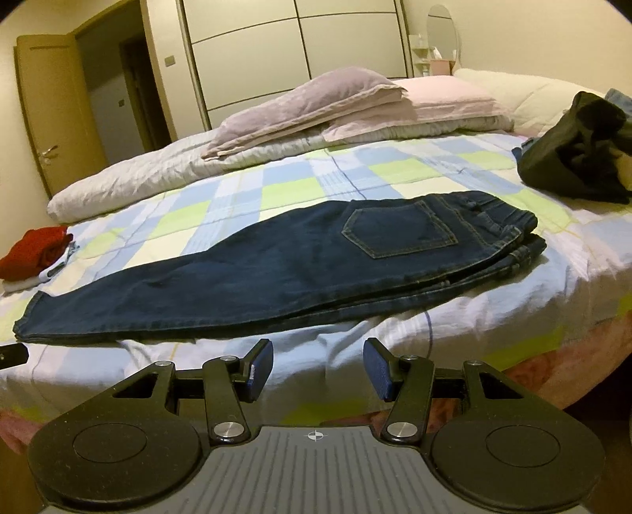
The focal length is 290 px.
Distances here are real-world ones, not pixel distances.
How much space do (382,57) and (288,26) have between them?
95.4 centimetres

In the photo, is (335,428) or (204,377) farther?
(204,377)

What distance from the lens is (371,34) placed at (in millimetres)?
2115

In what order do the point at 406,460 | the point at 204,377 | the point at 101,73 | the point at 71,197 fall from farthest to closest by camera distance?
the point at 101,73 > the point at 71,197 > the point at 204,377 > the point at 406,460

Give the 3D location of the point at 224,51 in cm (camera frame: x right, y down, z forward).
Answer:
(-79.5, -210.3, 209.8)

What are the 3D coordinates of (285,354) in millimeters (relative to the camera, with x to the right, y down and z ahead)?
(-23, 77, 285)

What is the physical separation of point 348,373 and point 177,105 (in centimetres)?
289.8

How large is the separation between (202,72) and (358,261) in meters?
2.85

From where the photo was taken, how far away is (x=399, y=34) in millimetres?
2105

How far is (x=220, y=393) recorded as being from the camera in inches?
2.93

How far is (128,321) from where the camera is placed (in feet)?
1.06

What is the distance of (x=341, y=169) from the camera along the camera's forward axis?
2.495 feet

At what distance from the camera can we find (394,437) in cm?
5.6

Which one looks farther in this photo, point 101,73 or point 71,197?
point 101,73

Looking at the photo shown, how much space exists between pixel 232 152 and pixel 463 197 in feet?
2.93

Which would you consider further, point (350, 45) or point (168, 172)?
point (350, 45)

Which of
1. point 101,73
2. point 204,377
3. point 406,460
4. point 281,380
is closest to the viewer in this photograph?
point 406,460

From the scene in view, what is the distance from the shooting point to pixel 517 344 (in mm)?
278

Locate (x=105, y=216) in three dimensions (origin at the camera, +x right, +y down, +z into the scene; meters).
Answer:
(-0.868, -0.254, 1.023)

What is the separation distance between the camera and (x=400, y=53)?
2219 mm

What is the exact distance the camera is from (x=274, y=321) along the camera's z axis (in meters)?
0.30

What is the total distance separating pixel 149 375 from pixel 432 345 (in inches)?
10.19

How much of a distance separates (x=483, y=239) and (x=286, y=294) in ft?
0.83
